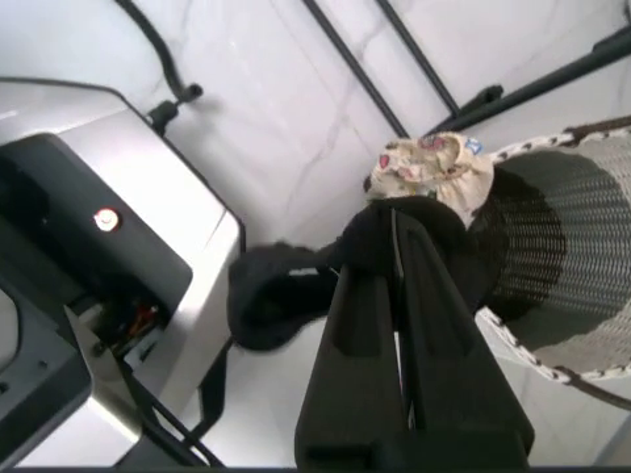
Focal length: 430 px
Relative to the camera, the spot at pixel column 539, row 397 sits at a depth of 1017 millimetres.
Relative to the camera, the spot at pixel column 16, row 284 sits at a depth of 345 millimetres.
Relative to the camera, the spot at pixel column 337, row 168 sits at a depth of 896 millimetres.
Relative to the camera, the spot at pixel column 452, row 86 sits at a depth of 962 millimetres.
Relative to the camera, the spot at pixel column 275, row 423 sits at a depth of 872 millimetres.
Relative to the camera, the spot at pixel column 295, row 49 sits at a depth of 877 millimetres.
